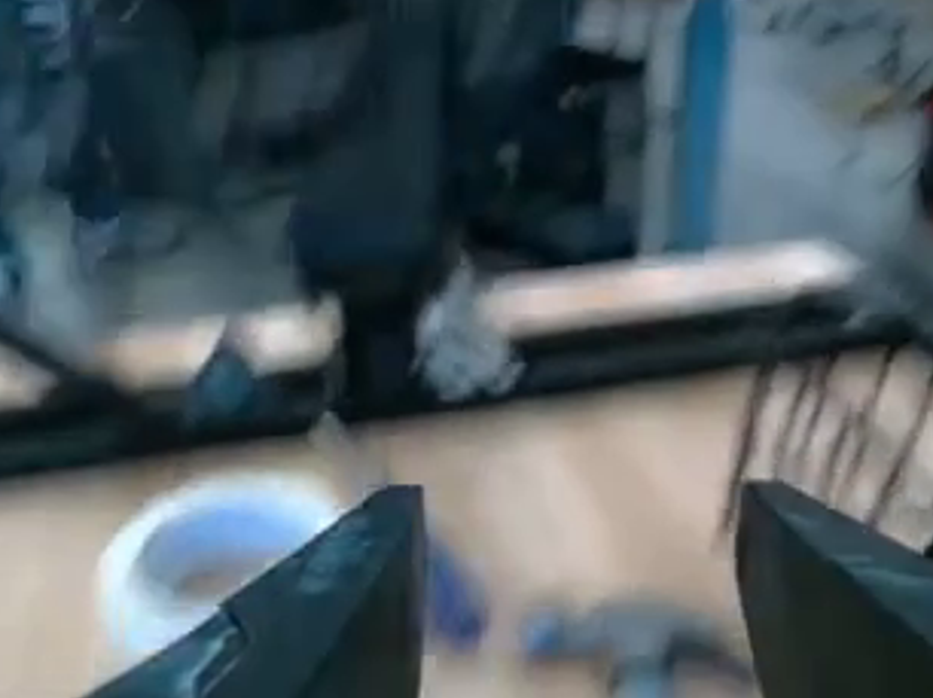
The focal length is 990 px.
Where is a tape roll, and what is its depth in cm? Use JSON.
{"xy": [224, 525], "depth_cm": 50.0}
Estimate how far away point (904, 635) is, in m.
0.07
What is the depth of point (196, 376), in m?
0.62
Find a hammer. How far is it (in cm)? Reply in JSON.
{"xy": [644, 635], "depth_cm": 43.0}
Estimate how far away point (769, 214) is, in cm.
280.9
